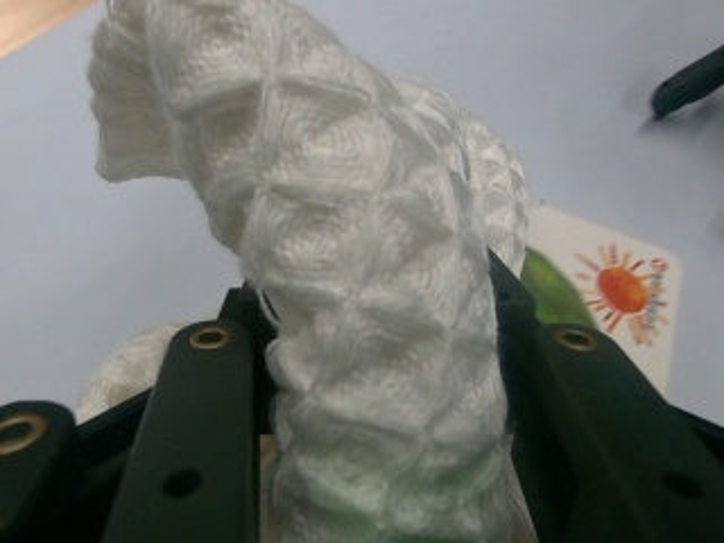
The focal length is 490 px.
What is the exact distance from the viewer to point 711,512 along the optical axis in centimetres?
5.0

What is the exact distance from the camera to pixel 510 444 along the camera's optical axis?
0.079m

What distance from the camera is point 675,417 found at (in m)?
0.063

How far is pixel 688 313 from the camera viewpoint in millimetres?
235

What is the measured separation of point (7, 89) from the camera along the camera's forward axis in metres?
0.274

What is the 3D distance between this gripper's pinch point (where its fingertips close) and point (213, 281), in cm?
13.5

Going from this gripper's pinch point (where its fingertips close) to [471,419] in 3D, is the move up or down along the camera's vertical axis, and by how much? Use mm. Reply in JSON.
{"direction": "down", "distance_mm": 19}

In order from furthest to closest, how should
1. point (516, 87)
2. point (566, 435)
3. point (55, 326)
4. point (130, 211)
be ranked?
point (516, 87) → point (130, 211) → point (55, 326) → point (566, 435)

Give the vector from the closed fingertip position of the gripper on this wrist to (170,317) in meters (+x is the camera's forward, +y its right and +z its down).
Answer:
(0.104, -0.090, 0.019)

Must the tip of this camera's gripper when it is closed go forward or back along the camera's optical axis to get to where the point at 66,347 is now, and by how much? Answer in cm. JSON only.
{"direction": "forward", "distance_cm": 9.4}

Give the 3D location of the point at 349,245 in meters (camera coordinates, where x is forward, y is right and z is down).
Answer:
(0.065, -0.002, -0.003)

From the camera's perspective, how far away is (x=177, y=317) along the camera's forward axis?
0.216 m

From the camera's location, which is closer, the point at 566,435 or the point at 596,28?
the point at 566,435

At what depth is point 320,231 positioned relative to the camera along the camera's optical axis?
0.216 feet

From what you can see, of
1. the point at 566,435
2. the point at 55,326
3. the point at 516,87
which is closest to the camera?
the point at 566,435

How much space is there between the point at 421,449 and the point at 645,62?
33.8cm

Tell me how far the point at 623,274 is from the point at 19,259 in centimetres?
28.2

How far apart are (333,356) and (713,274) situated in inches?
9.89

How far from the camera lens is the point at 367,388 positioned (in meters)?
0.066

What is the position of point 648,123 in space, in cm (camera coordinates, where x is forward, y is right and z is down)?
(29.1, 16.4, -8.6)

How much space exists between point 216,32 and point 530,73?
279mm

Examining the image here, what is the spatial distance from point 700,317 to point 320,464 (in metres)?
0.233

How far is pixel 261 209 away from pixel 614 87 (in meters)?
0.306

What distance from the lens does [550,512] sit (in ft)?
0.223

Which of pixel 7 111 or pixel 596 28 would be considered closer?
pixel 7 111

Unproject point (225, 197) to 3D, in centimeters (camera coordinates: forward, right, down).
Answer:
(7.1, -2.0, -1.1)

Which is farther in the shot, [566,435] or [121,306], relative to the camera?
[121,306]
